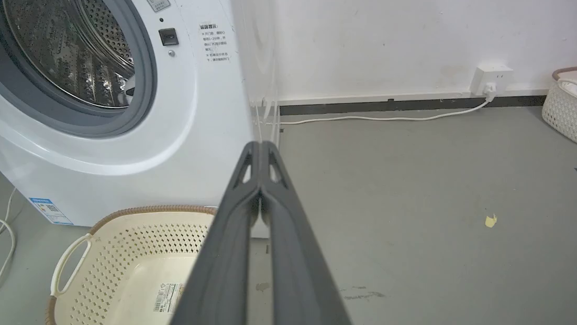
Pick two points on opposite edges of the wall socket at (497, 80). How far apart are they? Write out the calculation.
Physical size ≈ 11.6 cm
Edge pixels: (472, 80), (512, 80)
Size in pixels = 512 − 472 = 40 px
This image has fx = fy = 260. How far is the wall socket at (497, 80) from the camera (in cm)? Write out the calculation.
Depth = focal length × physical size / size in pixels = 260 × 11.6 / 40 = 75.4 cm
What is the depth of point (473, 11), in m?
0.705
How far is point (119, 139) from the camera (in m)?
0.472
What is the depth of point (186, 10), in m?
0.299
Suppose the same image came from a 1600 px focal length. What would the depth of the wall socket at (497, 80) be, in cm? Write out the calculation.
Depth = focal length × physical size / size in pixels = 1600 × 11.6 / 40 = 464.0 cm
